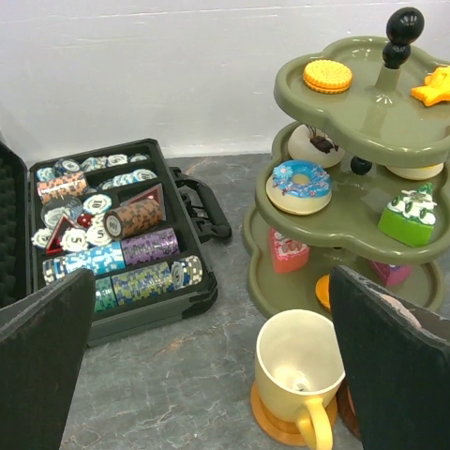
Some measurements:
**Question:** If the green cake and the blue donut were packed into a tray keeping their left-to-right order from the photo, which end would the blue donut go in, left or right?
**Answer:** Left.

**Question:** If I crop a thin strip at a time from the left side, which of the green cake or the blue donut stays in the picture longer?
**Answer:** The green cake.

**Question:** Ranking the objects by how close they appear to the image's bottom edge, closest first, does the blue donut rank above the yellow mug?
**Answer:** No.

